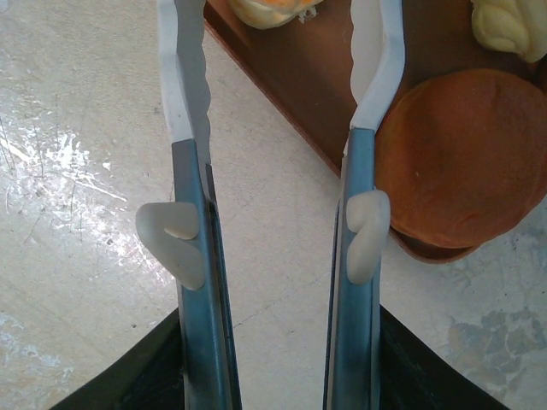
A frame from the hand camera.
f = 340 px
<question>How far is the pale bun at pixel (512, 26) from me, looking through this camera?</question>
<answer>15.4 centimetres</answer>
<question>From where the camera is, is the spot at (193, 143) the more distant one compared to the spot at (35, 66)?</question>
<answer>no</answer>
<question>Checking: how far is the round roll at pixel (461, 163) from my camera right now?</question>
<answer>14.6 centimetres</answer>
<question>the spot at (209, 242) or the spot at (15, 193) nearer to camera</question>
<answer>the spot at (209, 242)</answer>
